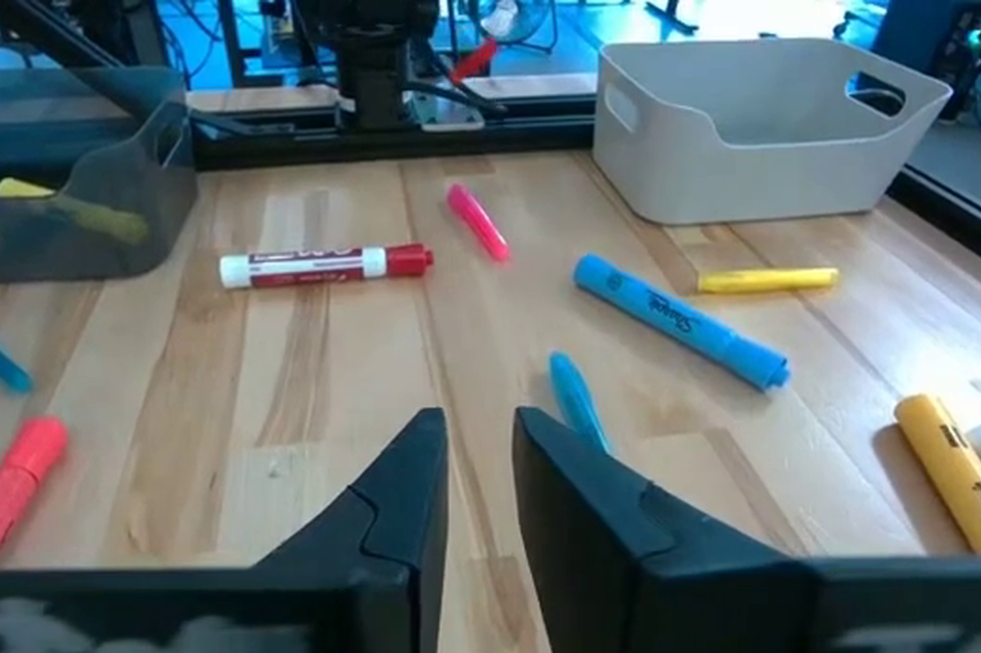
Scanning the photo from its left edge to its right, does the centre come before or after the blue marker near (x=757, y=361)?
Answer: before
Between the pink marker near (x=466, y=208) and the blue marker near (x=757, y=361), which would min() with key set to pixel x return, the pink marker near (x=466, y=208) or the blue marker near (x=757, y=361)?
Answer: the pink marker
